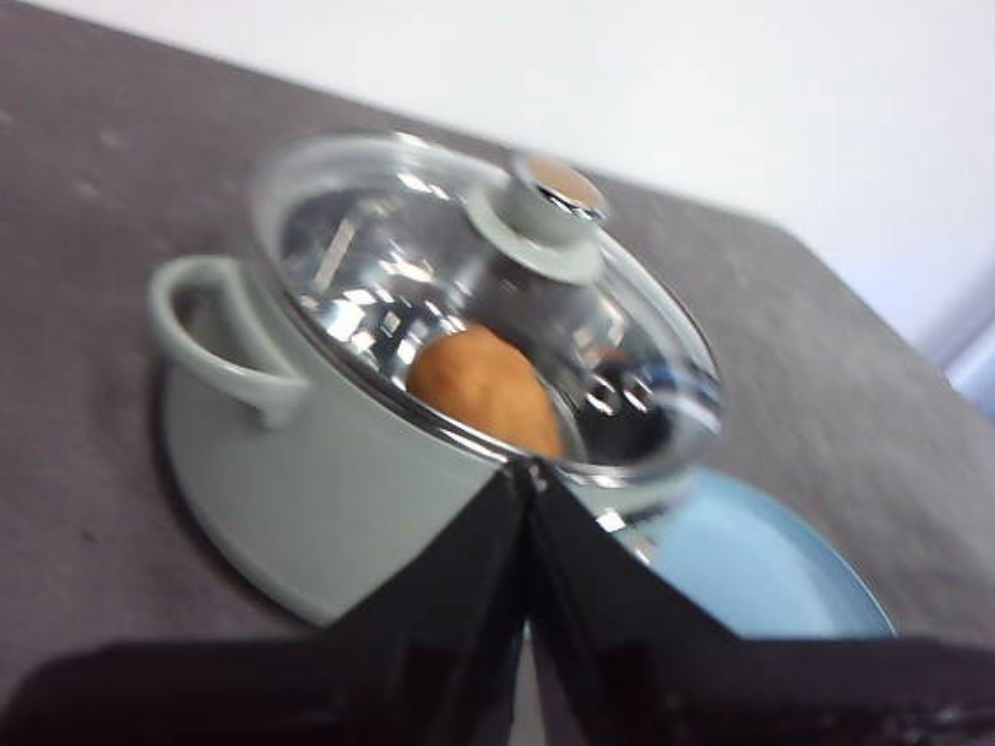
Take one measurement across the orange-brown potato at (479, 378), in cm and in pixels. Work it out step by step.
Physical span ≈ 7.7 cm
Edge pixels: (425, 347), (559, 425)
Span in pixels = √((559 - 425)² + (425 - 347)²) = 155 px
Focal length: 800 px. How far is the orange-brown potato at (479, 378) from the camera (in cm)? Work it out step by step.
Depth = focal length × physical span / span in pixels = 800 × 7.7 / 155 = 39.7 cm
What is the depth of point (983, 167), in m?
1.283
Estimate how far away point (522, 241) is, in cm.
34.4
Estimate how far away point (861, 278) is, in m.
1.372
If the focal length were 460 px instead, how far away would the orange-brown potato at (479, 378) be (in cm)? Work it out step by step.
Depth = focal length × physical span / span in pixels = 460 × 7.7 / 155 = 22.9 cm
